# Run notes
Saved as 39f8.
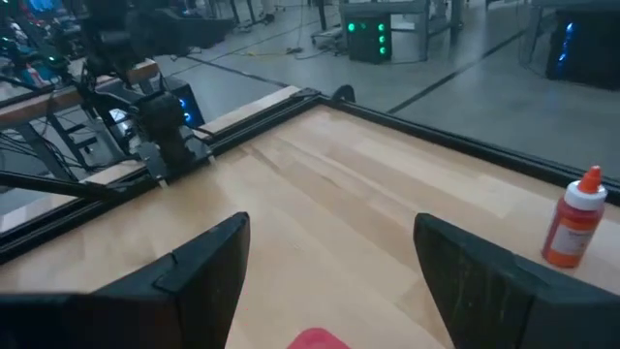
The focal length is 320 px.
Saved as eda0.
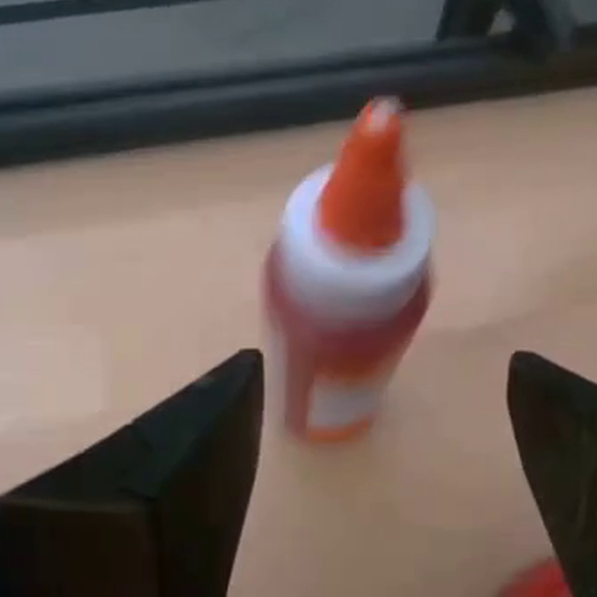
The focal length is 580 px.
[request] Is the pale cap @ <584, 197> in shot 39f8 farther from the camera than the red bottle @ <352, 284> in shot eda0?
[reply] yes
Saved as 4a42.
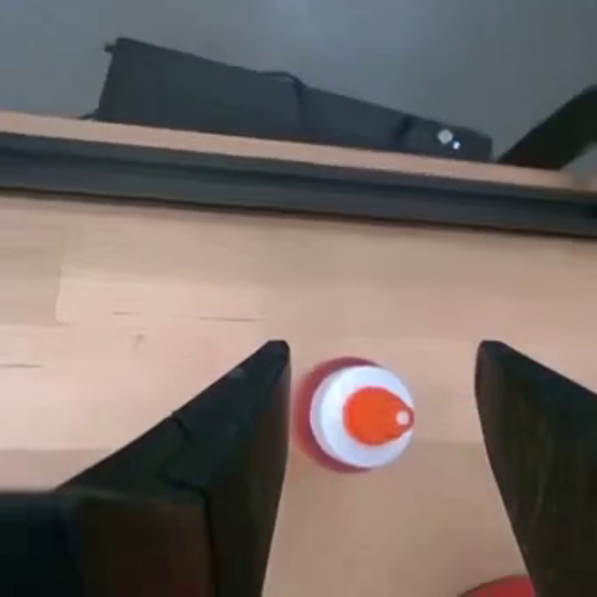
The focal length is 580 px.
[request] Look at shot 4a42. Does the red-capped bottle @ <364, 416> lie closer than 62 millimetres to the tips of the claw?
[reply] yes
